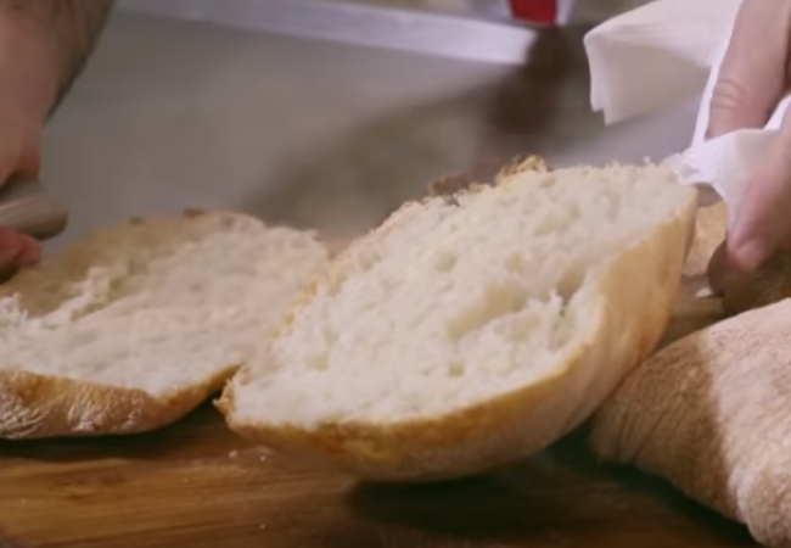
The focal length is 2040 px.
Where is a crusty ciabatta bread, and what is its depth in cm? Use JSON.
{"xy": [473, 326], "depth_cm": 69.4}
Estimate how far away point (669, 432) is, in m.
0.673
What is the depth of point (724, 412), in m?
0.663
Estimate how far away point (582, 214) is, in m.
0.745
